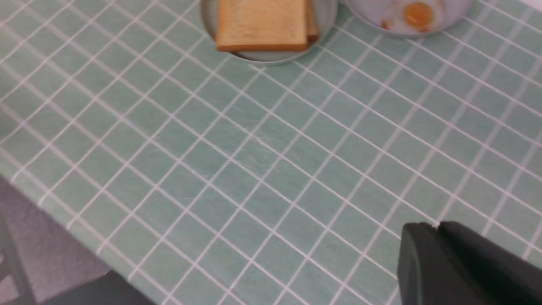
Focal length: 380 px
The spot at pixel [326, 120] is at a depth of 495 mm.
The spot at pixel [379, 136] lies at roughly 485 mm from the camera.
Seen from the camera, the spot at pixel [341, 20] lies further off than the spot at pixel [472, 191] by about 94 mm.
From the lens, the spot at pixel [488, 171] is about 466 mm away.
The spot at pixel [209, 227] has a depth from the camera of 447 mm.
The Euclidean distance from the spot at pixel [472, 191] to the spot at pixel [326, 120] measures 193 mm.
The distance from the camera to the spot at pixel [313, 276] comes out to 425 mm.
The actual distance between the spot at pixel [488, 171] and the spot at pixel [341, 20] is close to 281 mm.
